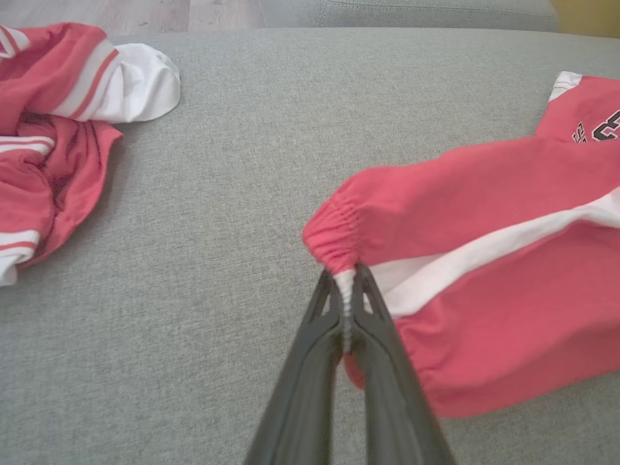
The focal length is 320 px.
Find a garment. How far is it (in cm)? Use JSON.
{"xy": [545, 258], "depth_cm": 14.2}
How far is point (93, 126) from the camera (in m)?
0.200
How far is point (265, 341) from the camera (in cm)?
15.5
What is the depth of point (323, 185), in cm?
20.6
